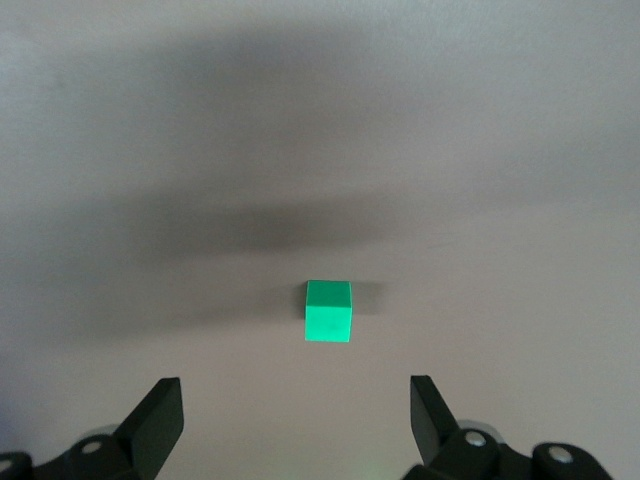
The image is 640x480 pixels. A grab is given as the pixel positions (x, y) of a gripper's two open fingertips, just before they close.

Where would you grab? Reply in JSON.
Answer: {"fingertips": [[294, 303], [362, 304]]}

